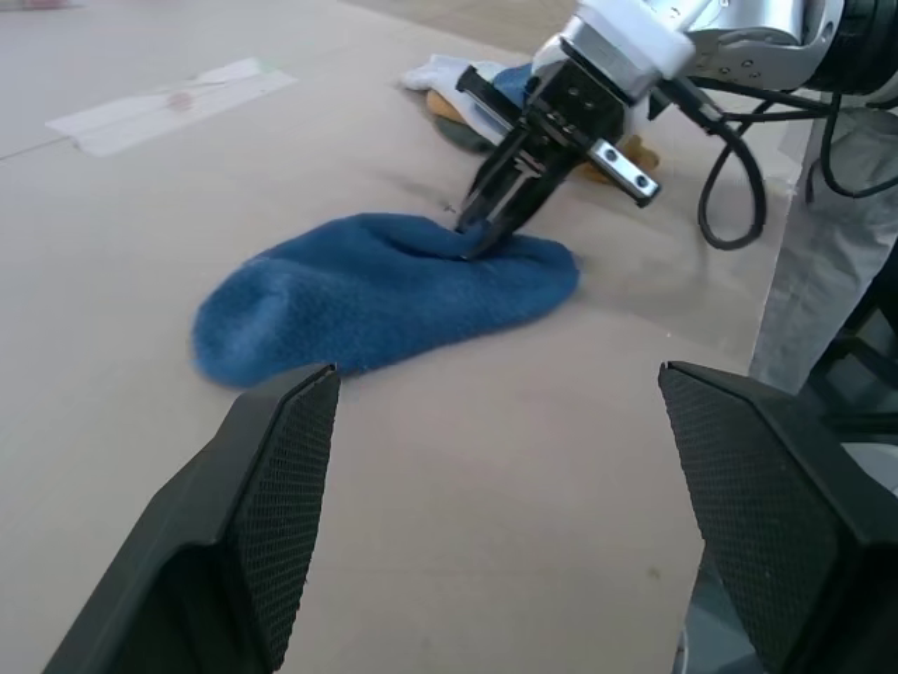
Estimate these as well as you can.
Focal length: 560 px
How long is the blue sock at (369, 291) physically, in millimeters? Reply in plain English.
Estimated 163 millimeters.
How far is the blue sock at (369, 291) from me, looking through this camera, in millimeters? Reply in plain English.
Maybe 230 millimeters.
